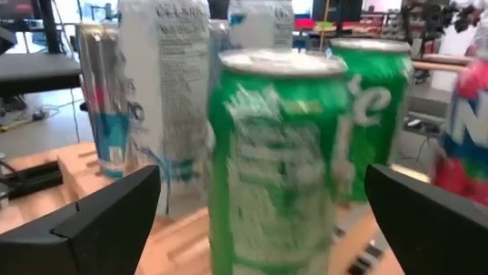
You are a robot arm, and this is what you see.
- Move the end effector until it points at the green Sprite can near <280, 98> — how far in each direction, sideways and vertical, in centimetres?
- Shift 0.5 cm right and 2.6 cm up.
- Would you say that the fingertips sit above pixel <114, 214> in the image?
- Yes.
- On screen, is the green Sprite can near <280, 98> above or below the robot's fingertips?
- The green Sprite can near <280, 98> appears above the robot's fingertips in the frame.
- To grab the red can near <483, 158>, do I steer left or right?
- Going by the photo, right.
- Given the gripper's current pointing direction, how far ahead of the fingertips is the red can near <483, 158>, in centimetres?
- About 4.7 cm, forward only.
